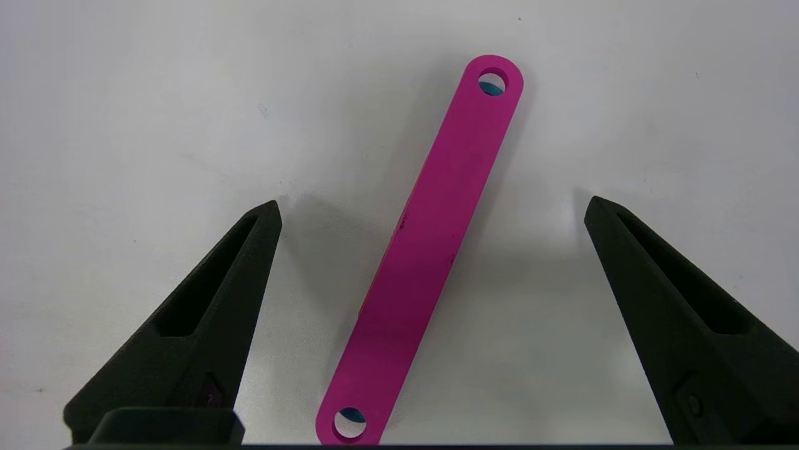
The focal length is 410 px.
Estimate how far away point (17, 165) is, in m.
0.138
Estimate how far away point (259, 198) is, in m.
0.139
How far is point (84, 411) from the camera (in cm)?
6.3
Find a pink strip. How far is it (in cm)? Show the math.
Position in the image: (412, 275)
Edges: (390, 241), (451, 266)
Size in the image = √((451 − 390)² + (266 − 241)²) = 66 px
Actual size ≈ 2.0 cm
Depth = focal length × actual size / size in the image = 410 × 2.0 / 66 = 12.4 cm
